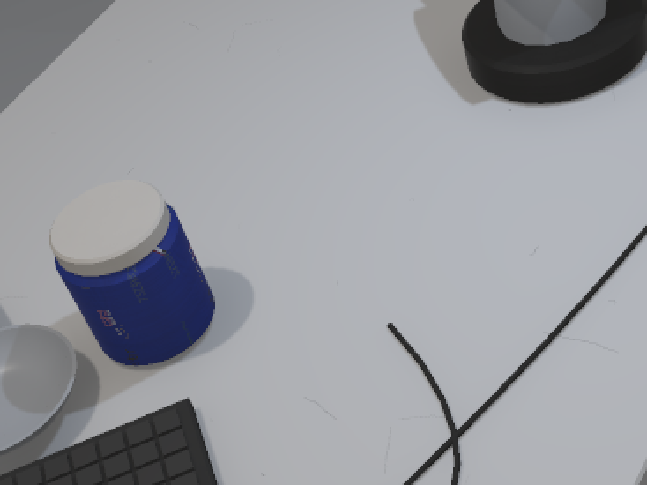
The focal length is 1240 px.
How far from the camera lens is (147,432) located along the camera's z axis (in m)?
0.79

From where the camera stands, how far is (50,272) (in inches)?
37.90

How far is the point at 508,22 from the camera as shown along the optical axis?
0.96 meters

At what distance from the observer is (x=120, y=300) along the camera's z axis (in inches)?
31.82

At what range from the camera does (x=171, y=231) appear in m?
0.82

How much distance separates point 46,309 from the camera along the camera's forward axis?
0.93 meters

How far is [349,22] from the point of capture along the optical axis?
1.11 meters

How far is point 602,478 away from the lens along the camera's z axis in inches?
27.31
